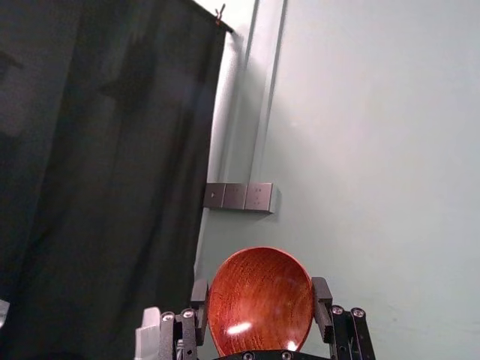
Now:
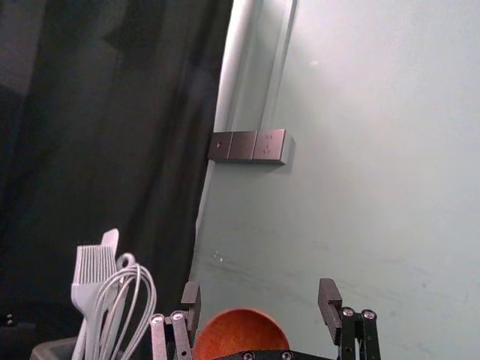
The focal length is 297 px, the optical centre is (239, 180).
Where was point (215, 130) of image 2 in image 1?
[209, 181]
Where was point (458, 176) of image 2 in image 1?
[415, 227]
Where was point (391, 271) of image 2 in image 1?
[367, 308]
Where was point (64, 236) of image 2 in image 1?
[75, 289]
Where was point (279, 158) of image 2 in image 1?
[268, 209]
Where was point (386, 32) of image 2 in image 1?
[352, 103]
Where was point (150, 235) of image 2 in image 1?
[153, 281]
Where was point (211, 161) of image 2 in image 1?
[206, 209]
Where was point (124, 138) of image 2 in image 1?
[129, 195]
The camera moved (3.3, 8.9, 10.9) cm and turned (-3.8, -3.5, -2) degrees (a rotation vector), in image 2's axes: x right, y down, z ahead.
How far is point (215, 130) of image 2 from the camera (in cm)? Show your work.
In image 1: (209, 181)
Lens distortion: small
Without the rotation = (209, 181) rotated by (3.8, 3.5, 2) degrees = (228, 161)
Parallax in y = 161 - 130 = 31 px
Pixels from centre = 161 - 180 = -19 px
Depth = (focal length * move down - pixels from centre * move ahead) / parallax = (297 * 8.9 - (-19) * 10.9) / 31 = (2643.3 - (-207.1)) / 31 = 2850.4 / 31 = 91.9 cm
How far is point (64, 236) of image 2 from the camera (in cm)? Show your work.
In image 1: (75, 289)
Lens distortion: small
Without the rotation = (75, 289) rotated by (3.8, 3.5, 2) degrees = (98, 259)
Parallax in x = 98 - 64 = 34 px
Pixels from centre = 98 - 239 = -141 px
Depth = (focal length * move right - pixels from centre * move ahead) / parallax = (297 * 3.3 - (-141) * 10.9) / 34 = (980.1 - (-1536.9)) / 34 = 2517 / 34 = 74.0 cm
